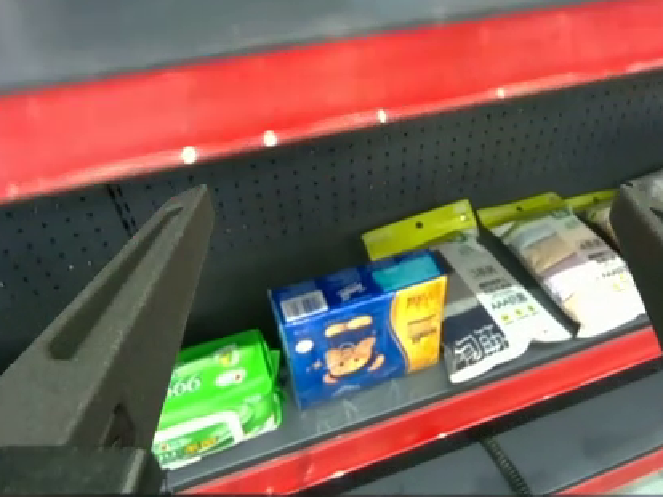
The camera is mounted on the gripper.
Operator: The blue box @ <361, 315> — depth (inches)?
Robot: approximately 18.8 in
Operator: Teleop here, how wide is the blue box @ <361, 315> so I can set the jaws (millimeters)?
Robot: approximately 156 mm
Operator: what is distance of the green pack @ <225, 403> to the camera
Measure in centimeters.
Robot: approximately 46.0 cm
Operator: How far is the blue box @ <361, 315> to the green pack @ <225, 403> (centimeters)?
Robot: approximately 14.3 cm
